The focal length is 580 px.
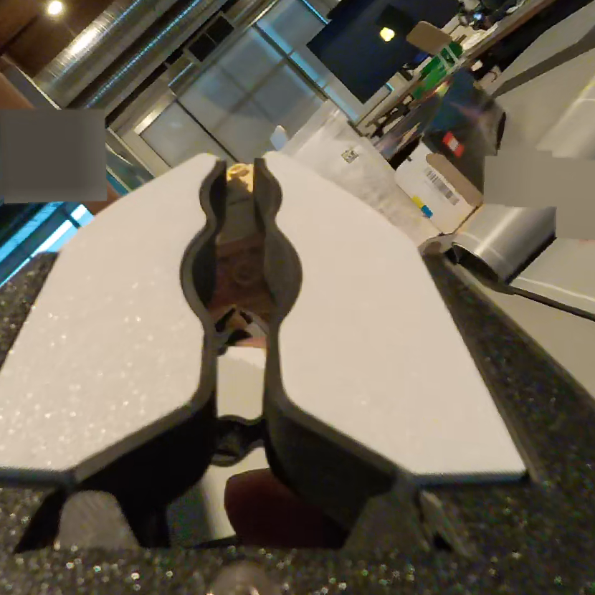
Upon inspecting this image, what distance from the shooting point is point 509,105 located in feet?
2.252

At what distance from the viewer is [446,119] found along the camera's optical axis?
0.513 m

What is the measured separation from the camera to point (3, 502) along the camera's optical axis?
0.204 ft

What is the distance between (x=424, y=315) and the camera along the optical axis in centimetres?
8.8

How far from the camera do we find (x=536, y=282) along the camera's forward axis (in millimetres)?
290

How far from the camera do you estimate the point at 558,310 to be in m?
0.270

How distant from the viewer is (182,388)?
2.94 inches

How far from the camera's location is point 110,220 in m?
0.099

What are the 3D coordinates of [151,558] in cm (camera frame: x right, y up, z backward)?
(-1.4, -2.3, -5.6)

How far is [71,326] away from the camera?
80mm
